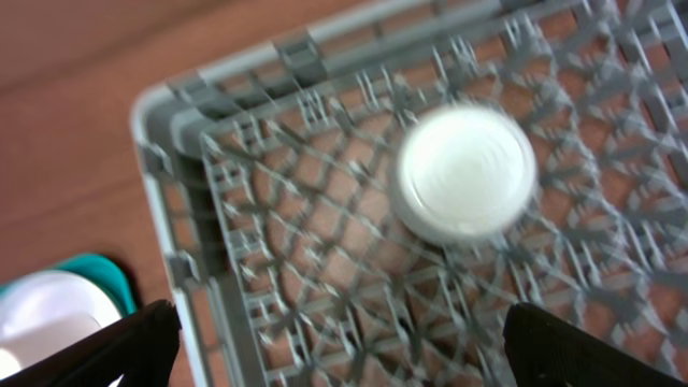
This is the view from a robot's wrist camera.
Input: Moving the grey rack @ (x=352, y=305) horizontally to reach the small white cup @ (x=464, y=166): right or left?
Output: right
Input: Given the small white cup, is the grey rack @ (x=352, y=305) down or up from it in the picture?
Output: down
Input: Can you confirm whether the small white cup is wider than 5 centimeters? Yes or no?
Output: yes
